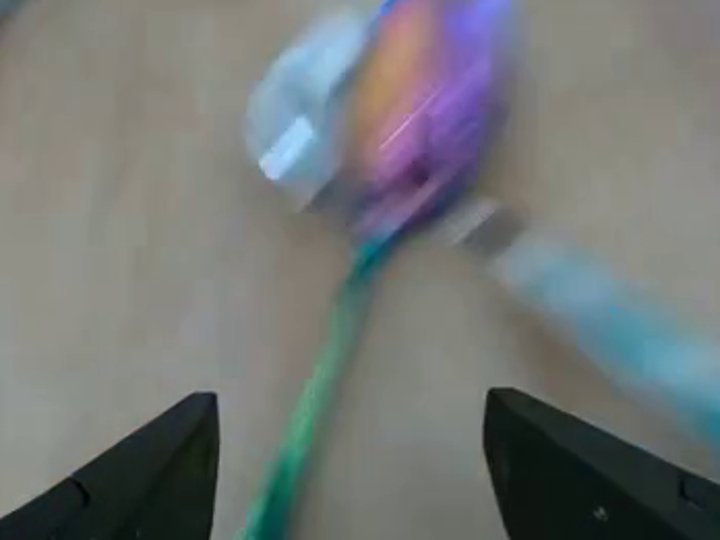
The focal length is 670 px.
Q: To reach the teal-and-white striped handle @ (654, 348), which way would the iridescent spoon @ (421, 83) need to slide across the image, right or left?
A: right
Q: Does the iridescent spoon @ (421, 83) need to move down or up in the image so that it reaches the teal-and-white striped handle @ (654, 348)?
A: down
